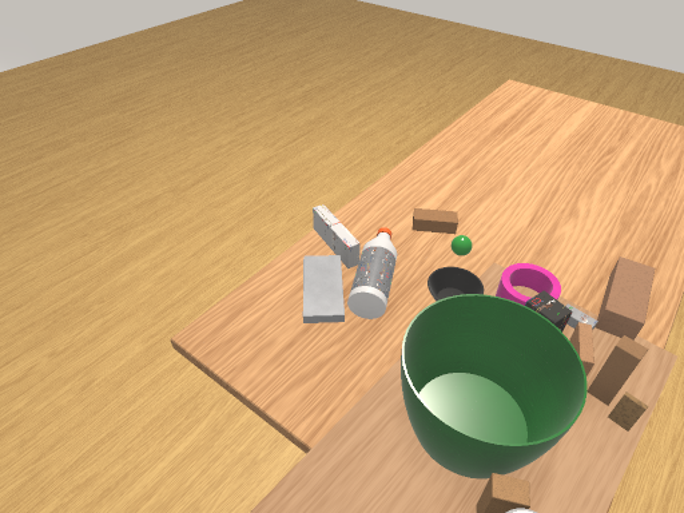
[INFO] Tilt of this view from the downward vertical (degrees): 48
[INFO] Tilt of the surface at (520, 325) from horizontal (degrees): 85
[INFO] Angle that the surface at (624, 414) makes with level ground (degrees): 90
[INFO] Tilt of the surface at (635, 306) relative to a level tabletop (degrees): 0
